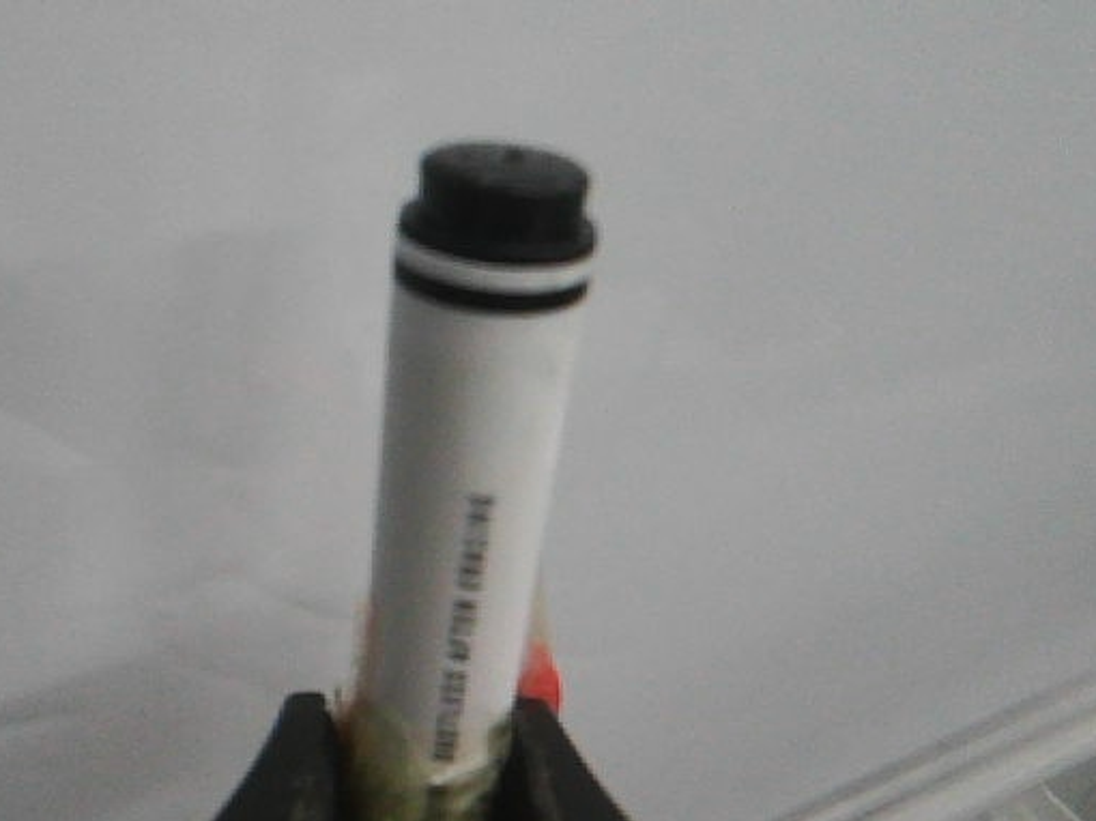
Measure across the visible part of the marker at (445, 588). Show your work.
Physical size ≈ 1.4 cm
Endpoints: (372, 581), (534, 598)
Size in pixels = √((534 − 372)² + (598 − 581)²) = 163 px
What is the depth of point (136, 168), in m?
0.124
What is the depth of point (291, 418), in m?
0.156
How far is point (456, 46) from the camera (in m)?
0.135
